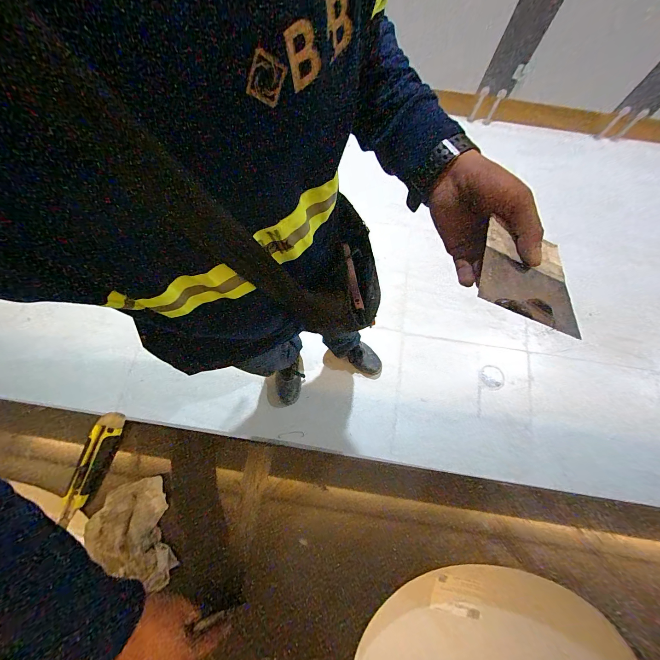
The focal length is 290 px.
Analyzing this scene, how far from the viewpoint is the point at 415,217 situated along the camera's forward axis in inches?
63.72

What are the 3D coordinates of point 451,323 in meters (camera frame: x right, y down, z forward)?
(0.694, -0.038, 1.642)

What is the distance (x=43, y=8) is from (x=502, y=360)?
168.7 cm

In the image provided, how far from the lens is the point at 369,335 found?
4.813 feet

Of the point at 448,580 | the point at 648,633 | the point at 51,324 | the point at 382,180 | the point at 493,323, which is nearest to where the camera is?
the point at 648,633

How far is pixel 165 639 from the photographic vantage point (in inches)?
15.50

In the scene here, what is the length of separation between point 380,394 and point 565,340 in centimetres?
88.2

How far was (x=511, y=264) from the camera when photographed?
10.18 inches

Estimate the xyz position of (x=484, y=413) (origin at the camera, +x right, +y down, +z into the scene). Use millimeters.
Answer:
(707, 382, 1317)

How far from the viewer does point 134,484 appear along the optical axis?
454 mm

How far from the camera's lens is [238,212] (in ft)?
0.940

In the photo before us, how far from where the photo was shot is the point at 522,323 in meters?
1.526

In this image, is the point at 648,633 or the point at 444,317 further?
the point at 444,317

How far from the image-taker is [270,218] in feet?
0.934

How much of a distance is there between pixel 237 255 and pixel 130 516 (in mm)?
434

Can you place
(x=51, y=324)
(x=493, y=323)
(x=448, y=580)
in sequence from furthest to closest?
(x=493, y=323) > (x=51, y=324) > (x=448, y=580)

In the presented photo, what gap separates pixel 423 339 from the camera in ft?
5.156

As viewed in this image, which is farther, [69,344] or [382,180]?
[382,180]

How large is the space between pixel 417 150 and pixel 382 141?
0.052m

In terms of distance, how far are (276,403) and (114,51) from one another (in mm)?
1181

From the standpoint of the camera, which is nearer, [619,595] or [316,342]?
[619,595]

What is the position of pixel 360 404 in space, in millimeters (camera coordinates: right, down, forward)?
(137, 337, 1307)

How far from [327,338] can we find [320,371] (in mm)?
227
